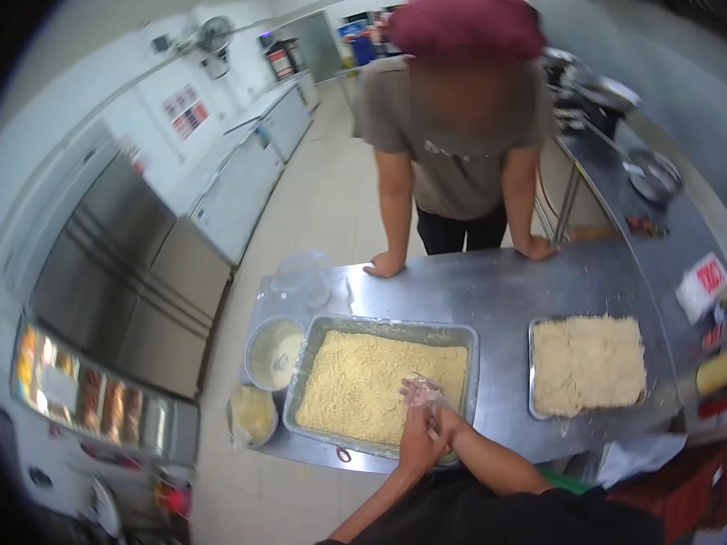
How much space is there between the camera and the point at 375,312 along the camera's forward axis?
89.9 centimetres

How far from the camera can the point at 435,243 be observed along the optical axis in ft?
4.040

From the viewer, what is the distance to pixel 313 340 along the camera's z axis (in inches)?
29.83

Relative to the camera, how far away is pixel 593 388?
47.0 cm

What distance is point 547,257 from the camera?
0.791m

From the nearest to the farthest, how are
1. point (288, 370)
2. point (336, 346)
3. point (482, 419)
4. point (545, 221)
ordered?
point (482, 419) → point (336, 346) → point (288, 370) → point (545, 221)

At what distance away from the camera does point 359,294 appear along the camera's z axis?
0.961 m

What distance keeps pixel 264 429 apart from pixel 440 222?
101.4 centimetres

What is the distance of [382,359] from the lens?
74.3 cm

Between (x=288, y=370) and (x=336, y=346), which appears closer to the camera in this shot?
(x=336, y=346)

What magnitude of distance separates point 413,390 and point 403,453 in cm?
19.0

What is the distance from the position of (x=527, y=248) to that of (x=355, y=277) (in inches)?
23.49

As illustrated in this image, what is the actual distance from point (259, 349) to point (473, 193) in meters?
0.825

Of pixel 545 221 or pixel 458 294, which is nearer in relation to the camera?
pixel 458 294

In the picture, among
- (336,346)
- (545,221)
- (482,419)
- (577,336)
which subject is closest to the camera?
(577,336)

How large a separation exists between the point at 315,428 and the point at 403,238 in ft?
1.990

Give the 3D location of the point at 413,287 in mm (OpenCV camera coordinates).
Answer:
(167, 50, 916)

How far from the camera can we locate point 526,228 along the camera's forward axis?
28.26 inches

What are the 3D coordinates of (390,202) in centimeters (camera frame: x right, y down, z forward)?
(7.1, -19.0, 74.1)

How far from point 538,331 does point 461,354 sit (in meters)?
0.227

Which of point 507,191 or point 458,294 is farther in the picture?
point 458,294

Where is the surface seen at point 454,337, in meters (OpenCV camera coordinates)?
(0.225, 0.163, 0.656)

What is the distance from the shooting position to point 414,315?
0.845m
